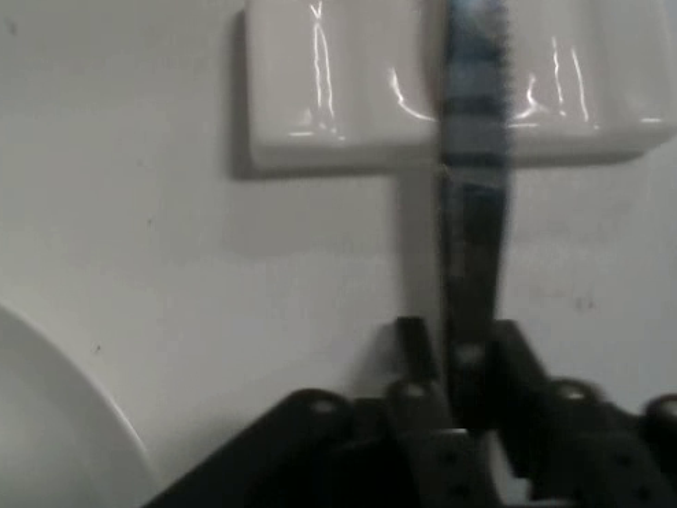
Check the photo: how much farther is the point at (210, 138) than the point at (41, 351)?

about 2.8 cm

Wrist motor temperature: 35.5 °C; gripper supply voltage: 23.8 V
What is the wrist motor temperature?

35.5 °C

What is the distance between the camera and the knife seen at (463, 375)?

about 17.9 cm

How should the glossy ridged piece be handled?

Grip it gently and set it down softly, as it looks like ceramic and could chip.

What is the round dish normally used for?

It is normally used for holding or serving food.

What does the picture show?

A black gripper holds a narrow metal utensil with a toothed edge over a white surface, near a white ridged ceramic piece and part of a round white dish.

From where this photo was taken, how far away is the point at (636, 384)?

about 21.4 cm

